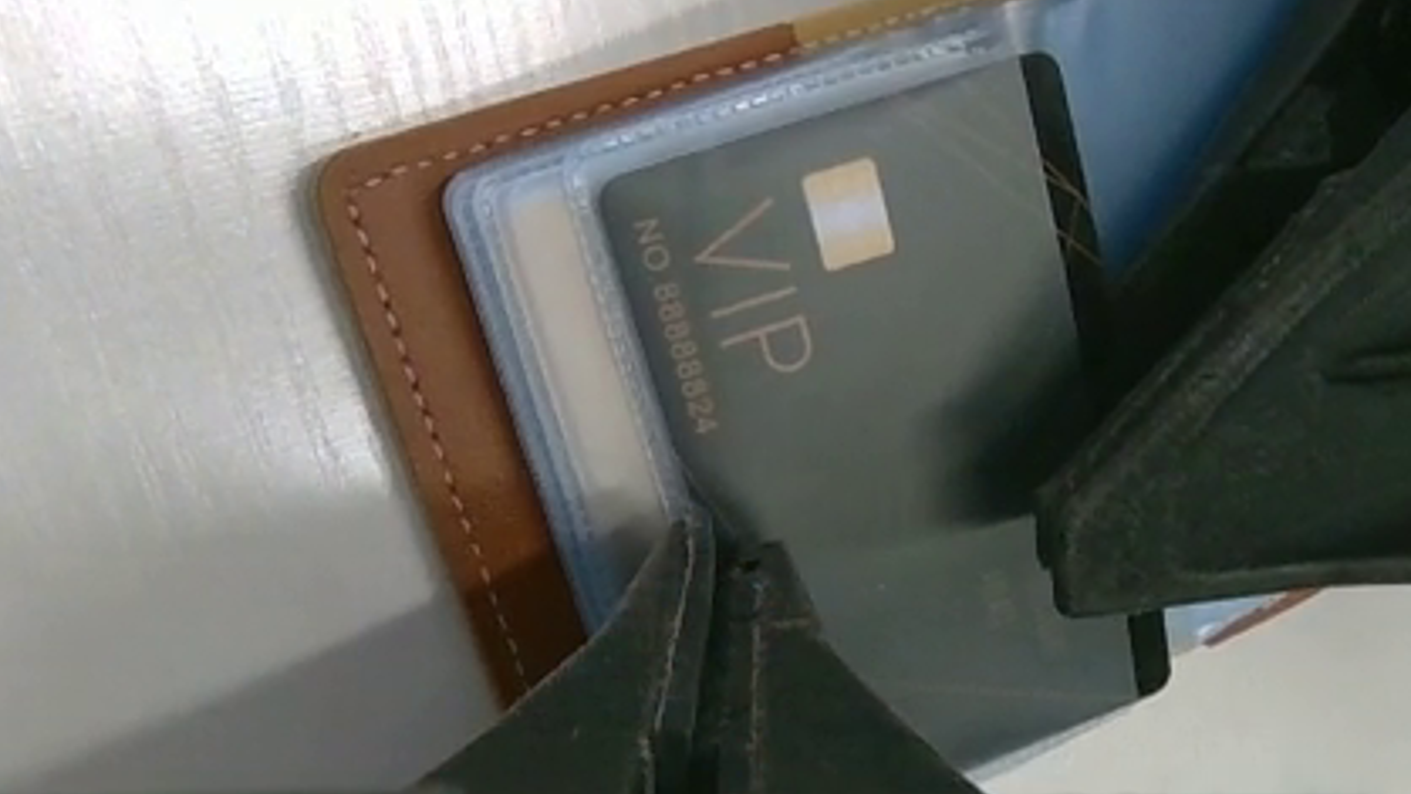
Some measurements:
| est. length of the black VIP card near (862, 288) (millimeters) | 79 |
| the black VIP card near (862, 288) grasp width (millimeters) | 47 |
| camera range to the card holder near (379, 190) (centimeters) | 13.4 |
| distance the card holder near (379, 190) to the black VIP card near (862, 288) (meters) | 0.052 |
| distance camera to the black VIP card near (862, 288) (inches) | 5.7 |
